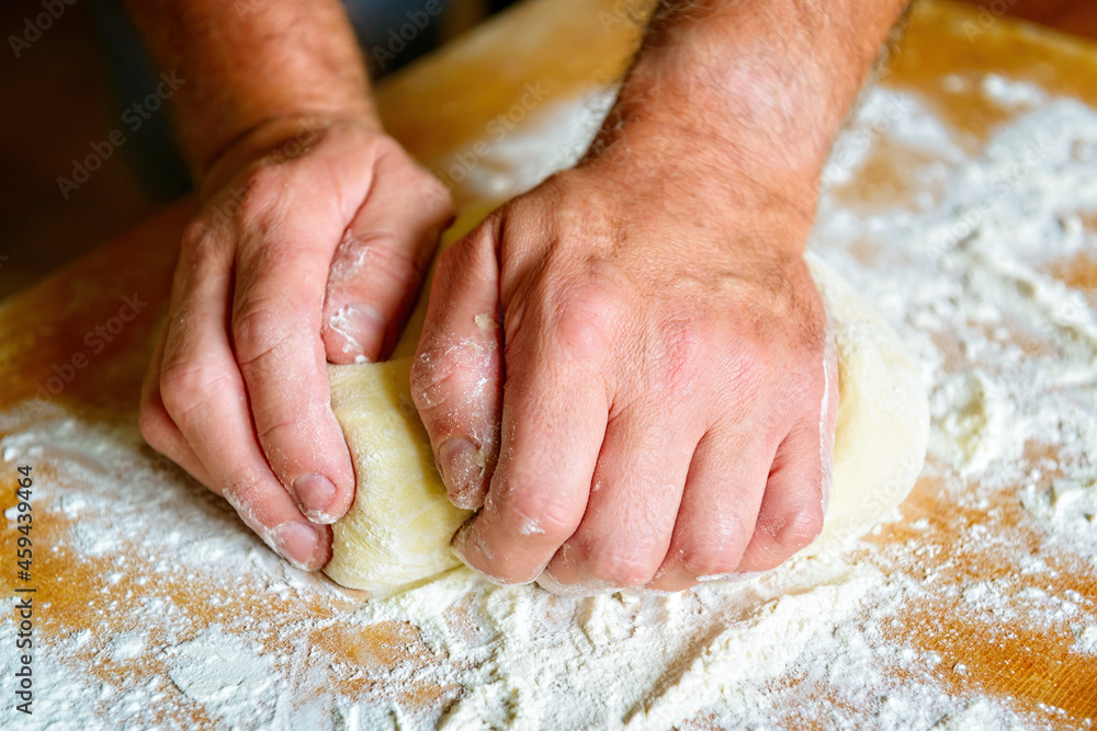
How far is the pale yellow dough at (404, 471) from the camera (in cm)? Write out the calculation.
Edge pixels: (349, 449), (924, 392)
Real size ≈ 14.5 cm
Size in the image = √((924 − 349)² + (449 − 392)²) = 578 px
Focal length ≈ 1870 px
Distance = focal length × real size / size in the image = 1870 × 14.5 / 578 = 46.9 cm
